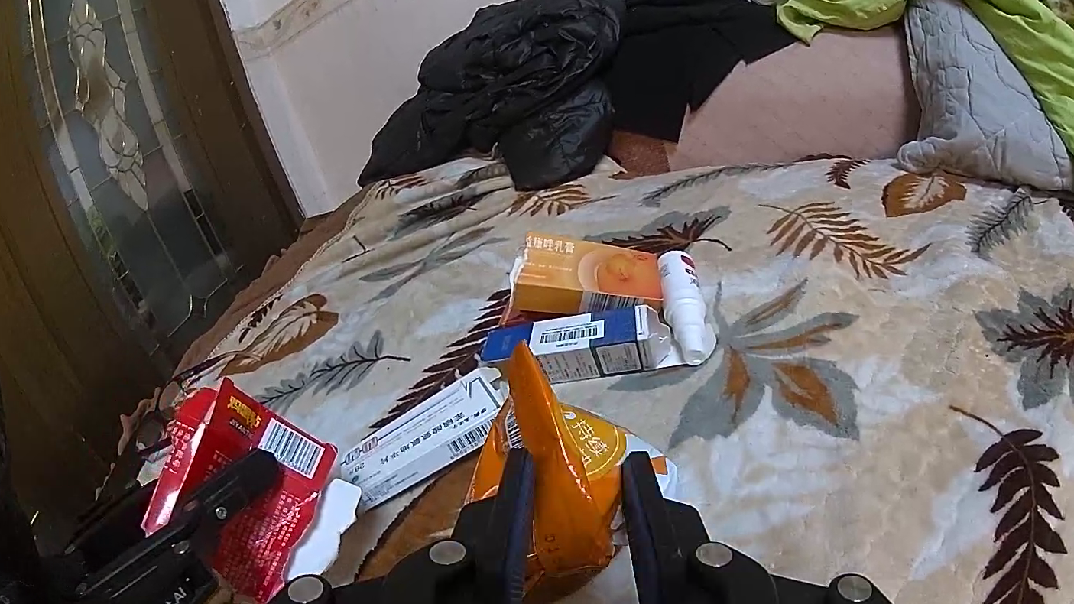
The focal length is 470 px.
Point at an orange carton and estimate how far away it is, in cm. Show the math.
Location: (558, 274)
Endpoints: (513, 269), (661, 293)
Size in the image = sqrt((661 - 513)**2 + (293 - 269)**2) = 150 px
Real size ~ 10.4 cm
Depth = focal length * real size / size in the image = 470 * 10.4 / 150 = 32.6 cm
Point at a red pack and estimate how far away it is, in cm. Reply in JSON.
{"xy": [214, 429], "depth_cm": 15.0}
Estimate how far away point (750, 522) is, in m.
0.191
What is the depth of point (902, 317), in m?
0.270
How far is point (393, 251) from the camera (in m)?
0.554
